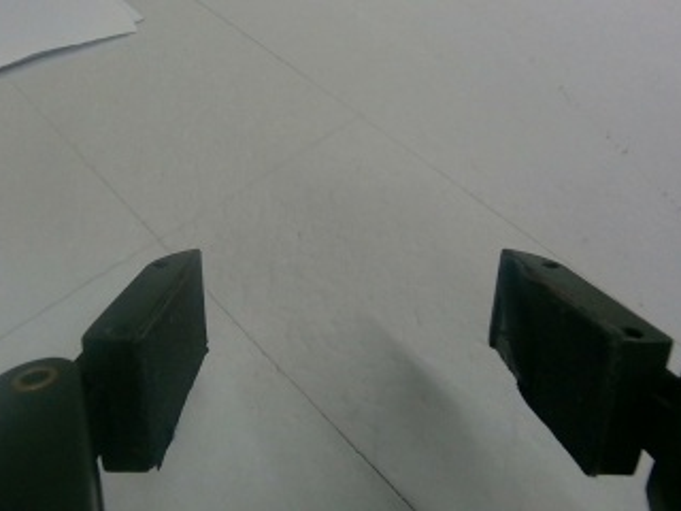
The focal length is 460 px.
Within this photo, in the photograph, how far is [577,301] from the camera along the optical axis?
0.077 metres

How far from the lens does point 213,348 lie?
121 millimetres

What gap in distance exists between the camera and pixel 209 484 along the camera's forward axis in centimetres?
10.3

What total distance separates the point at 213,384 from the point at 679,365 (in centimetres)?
13.0

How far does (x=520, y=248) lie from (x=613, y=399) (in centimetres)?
9.2

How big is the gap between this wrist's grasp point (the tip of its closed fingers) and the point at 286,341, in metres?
0.026

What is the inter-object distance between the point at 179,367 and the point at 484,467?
0.261 feet

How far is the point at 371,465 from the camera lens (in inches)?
4.38

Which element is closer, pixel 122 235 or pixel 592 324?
pixel 592 324

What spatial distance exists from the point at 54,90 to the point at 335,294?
131mm

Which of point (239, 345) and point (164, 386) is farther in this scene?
point (239, 345)

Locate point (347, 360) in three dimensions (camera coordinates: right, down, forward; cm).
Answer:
(0.2, 2.8, 12.5)

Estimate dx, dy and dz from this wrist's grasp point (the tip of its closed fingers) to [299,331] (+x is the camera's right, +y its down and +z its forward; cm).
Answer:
(-1.2, 1.4, 1.5)

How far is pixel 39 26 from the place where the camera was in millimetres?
182

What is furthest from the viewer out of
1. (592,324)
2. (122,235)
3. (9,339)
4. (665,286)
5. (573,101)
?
(573,101)

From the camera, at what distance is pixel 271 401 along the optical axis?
0.116 m

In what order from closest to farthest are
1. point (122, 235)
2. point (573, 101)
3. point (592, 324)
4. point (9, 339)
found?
1. point (592, 324)
2. point (9, 339)
3. point (122, 235)
4. point (573, 101)

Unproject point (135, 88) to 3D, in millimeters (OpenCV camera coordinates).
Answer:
(-79, -64, 172)

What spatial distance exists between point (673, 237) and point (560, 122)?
6.2 centimetres

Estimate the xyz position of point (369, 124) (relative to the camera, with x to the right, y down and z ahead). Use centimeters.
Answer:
(1.1, -5.0, 17.9)

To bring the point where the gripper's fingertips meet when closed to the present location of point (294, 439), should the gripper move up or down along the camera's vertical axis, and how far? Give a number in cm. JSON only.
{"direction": "down", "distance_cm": 3.8}

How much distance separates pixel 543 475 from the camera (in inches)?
4.60

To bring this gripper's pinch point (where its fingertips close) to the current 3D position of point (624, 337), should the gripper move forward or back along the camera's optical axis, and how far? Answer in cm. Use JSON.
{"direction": "back", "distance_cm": 4.5}

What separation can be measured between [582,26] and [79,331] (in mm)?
272

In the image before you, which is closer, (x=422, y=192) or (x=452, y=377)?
(x=452, y=377)

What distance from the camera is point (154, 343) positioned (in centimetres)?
6.9

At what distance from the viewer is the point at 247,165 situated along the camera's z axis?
15.8 cm
